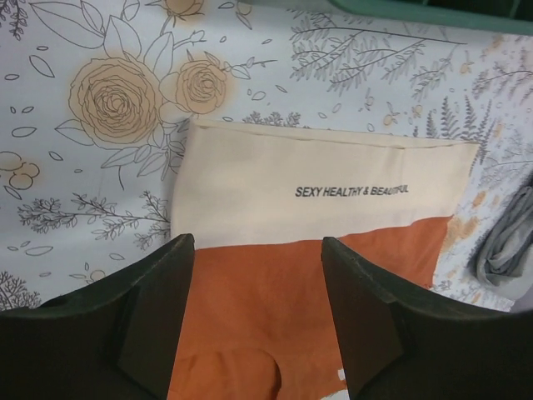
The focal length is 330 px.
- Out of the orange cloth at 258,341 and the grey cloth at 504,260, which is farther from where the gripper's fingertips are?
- The grey cloth.
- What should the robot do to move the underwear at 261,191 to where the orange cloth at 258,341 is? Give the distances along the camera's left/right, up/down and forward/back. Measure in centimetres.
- Left by 0.2 cm; down by 11.8 cm; forward by 5.3 cm.
